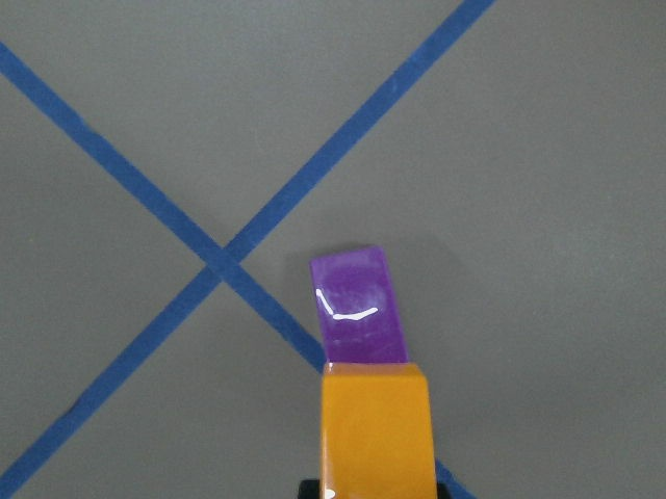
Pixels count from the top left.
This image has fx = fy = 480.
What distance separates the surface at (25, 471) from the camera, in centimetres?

The depth is 21.7 centimetres.

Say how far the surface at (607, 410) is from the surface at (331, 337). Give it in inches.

It's about 5.2 inches.

